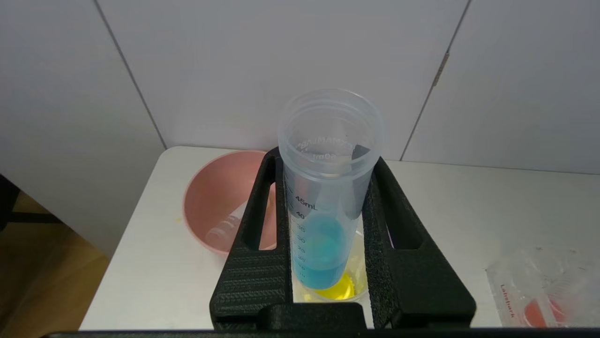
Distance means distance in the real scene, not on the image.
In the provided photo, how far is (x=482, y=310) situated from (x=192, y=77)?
470 millimetres

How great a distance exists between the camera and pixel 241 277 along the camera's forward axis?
71mm

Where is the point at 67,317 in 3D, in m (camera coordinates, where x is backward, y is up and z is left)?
(-1.016, -0.511, 0.779)

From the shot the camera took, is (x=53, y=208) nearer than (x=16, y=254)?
Yes

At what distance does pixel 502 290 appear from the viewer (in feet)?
1.20

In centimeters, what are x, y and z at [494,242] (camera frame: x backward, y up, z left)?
(-42.0, -10.6, -27.7)

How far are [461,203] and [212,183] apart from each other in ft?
1.21

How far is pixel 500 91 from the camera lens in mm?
383

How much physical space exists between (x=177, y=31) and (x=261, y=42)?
0.321 feet

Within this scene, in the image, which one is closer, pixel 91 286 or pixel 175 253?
pixel 175 253

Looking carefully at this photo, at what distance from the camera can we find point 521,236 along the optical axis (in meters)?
0.42

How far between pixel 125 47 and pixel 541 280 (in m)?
0.55

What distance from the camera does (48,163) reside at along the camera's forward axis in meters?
0.60

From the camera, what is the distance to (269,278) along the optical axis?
71mm

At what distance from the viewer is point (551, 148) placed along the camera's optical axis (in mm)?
457

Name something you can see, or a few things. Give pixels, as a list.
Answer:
- clear empty tube (224, 228)

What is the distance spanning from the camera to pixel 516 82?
37.1cm
